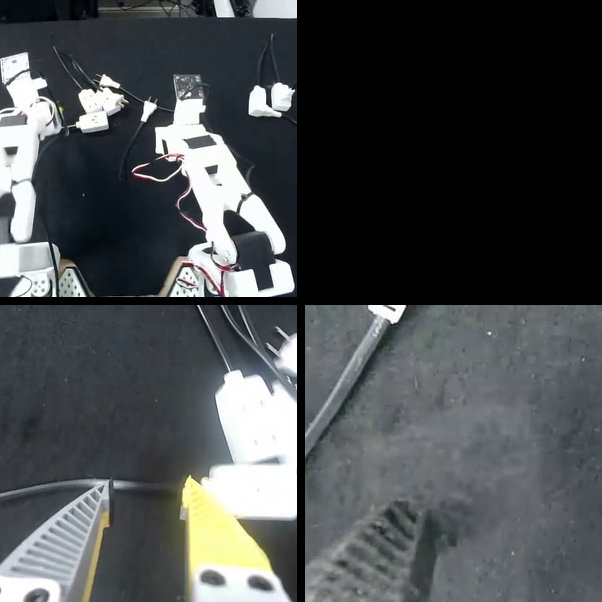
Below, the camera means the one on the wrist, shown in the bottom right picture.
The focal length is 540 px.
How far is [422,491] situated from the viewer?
0.17 m

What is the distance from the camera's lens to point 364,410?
0.557ft

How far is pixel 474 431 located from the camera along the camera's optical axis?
0.532 feet

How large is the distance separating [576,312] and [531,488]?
0.05m

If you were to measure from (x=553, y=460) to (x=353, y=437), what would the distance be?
62mm

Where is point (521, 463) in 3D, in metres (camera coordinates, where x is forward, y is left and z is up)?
(0.159, -0.020, -0.003)

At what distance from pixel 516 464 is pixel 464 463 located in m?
0.02

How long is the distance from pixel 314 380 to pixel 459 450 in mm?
51

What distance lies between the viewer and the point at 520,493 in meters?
0.16

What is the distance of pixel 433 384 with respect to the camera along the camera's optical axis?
0.17m

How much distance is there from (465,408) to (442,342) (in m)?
0.02

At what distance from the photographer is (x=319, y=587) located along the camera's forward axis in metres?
0.10

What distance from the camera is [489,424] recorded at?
16.1cm

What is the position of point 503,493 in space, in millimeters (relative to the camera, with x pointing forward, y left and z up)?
(161, -15, -12)

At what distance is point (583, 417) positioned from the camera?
6.11 inches

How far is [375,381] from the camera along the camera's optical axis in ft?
0.55

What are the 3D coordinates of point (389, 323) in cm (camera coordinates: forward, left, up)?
(16.5, 2.0, 4.0)
